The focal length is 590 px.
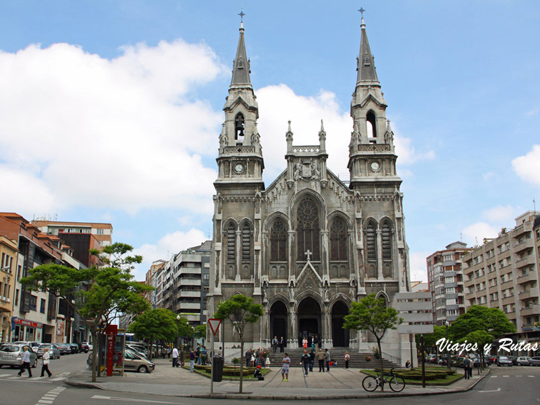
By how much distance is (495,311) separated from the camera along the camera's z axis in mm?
62895

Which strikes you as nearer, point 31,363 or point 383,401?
point 383,401

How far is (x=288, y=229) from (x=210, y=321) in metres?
32.7

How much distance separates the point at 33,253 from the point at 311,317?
31350mm

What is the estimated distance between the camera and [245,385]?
27.8 metres

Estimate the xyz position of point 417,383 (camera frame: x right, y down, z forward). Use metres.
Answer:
(7.32, 9.00, 29.13)

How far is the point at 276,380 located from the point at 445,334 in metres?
41.9

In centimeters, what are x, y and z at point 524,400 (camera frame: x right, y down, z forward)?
(947, 737, 2183)

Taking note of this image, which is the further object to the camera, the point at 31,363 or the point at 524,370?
the point at 524,370

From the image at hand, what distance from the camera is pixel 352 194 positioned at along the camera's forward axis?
183ft

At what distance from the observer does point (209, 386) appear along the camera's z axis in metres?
26.6

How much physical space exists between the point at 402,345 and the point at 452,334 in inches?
528

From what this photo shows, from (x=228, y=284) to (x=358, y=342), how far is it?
12612 millimetres

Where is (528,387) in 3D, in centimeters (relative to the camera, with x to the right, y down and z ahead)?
(1326, 945, 3001)

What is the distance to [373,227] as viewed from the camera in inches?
2165

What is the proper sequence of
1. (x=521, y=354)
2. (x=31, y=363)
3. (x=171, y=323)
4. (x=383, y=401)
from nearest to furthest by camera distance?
1. (x=383, y=401)
2. (x=31, y=363)
3. (x=171, y=323)
4. (x=521, y=354)

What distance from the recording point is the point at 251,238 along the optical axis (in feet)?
181

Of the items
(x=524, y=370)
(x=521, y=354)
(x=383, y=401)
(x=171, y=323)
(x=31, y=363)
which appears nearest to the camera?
(x=383, y=401)

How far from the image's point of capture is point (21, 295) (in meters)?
61.2

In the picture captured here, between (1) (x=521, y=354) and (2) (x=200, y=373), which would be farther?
(1) (x=521, y=354)

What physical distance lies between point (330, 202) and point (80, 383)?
1351 inches

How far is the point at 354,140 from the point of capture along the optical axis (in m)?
57.9

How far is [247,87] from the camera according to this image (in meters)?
60.8
